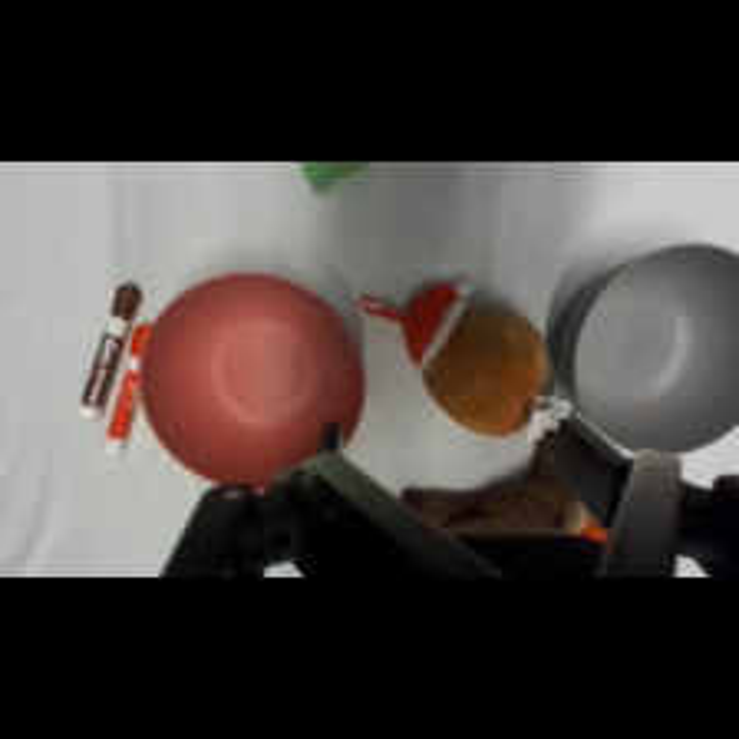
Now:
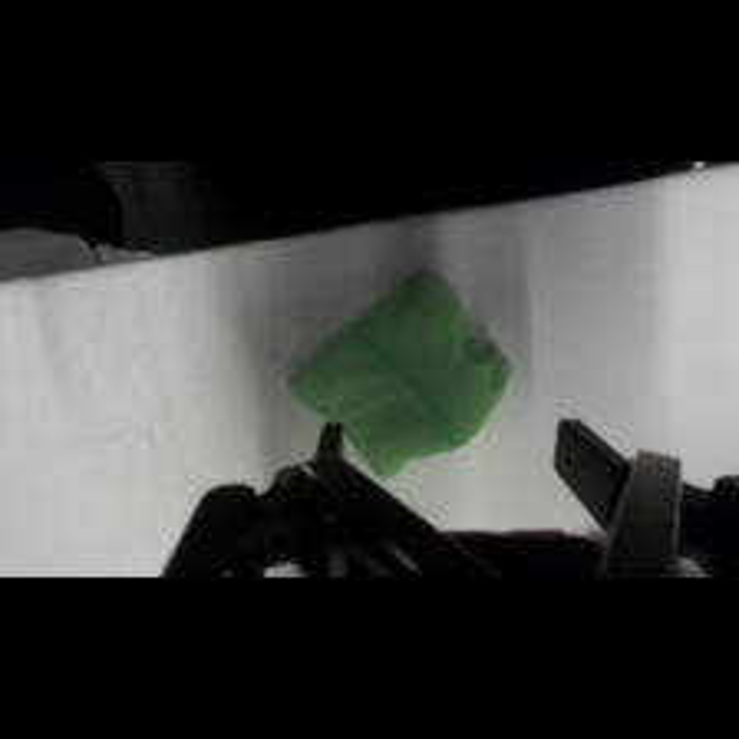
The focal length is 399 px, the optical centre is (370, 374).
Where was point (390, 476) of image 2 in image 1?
[320, 191]
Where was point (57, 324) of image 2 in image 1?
out of view
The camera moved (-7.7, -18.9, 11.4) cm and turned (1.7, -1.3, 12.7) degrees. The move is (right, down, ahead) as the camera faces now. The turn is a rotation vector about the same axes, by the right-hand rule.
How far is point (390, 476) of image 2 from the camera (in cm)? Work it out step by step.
Match in image 1: (320, 191)
Lens distortion: small
Without the rotation = (320, 191) rotated by (-1.7, 1.3, -12.7) degrees = (293, 220)
Parallax in y = 220 - 476 = -256 px
Pixels from centre = 220 - 374 = -154 px
Depth = (focal length × move down - pixels from centre × move ahead) / parallax = (399 × (-18.9) - (-154) × 11.4) / (-256) = (-7541.1 - (-1755.6)) / (-256) = -5785.5 / (-256) = 22.6 cm
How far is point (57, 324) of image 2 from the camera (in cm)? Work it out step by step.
Match in image 1: out of view, so can't triangulate
Depth ≈ 20.5 cm
